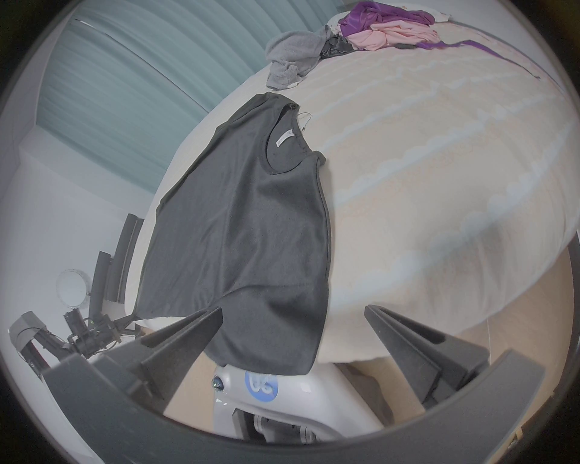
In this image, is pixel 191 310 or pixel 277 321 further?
pixel 191 310

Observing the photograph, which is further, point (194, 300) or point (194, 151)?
point (194, 151)

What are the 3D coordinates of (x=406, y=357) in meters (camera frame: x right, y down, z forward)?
(0.052, 0.055, 0.047)

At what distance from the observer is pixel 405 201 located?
0.101 m

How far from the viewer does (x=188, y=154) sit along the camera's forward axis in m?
0.597

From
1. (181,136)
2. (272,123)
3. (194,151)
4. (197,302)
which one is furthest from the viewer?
(181,136)

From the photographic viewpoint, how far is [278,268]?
0.132 meters

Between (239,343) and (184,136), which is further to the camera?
(184,136)

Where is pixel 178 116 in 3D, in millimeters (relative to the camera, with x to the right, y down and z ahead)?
(-1132, -1182, 1159)

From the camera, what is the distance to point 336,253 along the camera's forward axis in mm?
118

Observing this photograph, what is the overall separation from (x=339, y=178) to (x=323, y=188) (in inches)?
0.69

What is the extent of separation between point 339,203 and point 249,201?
11.1 cm

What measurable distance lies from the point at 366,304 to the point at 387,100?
9.09 inches

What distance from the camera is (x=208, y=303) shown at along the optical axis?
7.04 inches

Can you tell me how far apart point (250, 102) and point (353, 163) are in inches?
13.87

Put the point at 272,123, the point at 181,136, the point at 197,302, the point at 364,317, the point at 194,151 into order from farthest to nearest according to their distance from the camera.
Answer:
the point at 181,136 → the point at 194,151 → the point at 272,123 → the point at 197,302 → the point at 364,317

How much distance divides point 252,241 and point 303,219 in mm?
60

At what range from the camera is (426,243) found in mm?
85

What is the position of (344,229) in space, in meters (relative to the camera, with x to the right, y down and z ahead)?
(0.044, -0.003, 0.121)

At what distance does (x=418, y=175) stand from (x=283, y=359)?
0.190 metres

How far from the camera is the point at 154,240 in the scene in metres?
0.415

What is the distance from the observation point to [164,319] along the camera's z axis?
0.234m

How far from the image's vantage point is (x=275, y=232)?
15.2cm
